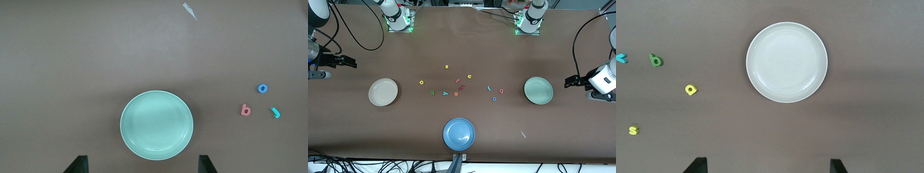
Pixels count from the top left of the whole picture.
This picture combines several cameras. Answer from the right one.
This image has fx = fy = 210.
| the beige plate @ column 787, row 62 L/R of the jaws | right |
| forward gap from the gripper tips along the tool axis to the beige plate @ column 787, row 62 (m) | 0.372 |
